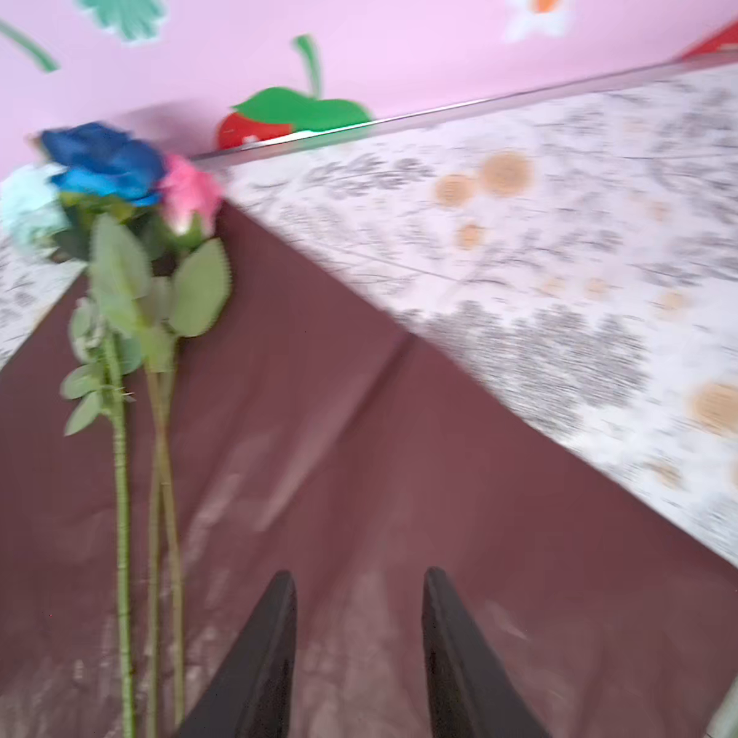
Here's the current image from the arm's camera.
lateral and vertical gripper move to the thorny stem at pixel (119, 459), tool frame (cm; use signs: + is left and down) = (17.7, 11.5)
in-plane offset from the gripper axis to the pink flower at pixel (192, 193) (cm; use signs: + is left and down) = (12.4, -5.1)
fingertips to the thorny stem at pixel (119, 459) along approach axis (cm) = 18.5
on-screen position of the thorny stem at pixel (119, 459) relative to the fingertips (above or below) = above
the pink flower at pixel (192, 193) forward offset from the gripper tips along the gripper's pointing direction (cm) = 27.5
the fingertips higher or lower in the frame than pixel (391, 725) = higher
